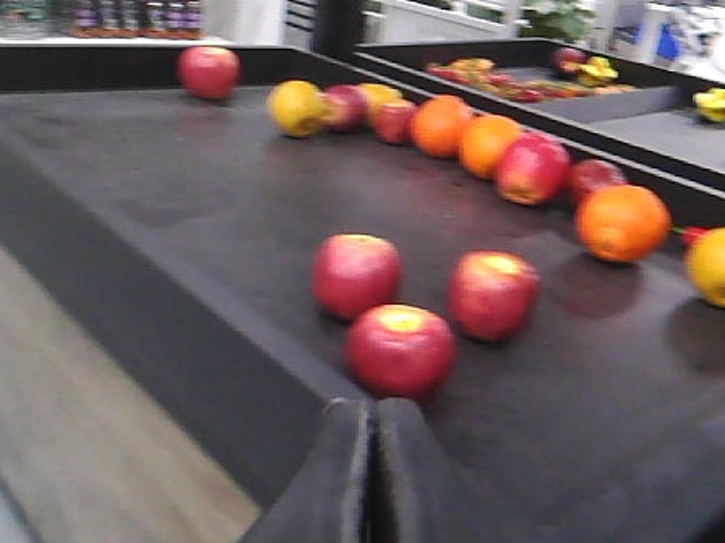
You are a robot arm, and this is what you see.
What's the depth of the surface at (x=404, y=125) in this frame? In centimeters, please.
127.7 cm
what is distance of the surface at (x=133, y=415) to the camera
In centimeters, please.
88.0 cm
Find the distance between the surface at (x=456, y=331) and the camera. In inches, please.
28.9 in
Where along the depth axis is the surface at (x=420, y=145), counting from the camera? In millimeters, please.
1252 mm
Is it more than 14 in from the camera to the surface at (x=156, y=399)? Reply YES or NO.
YES
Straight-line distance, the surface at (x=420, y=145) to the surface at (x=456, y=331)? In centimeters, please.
57.7 cm
